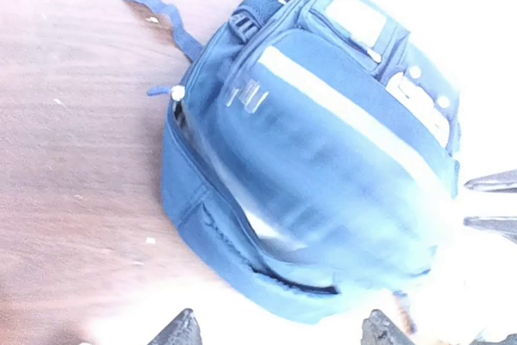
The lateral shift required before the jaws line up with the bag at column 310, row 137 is 0.019 m to the right.
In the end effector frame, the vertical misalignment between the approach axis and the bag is 0.030 m up.
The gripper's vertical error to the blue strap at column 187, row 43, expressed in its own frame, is 0.103 m up.
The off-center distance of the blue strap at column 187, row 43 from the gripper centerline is 0.106 m to the left.
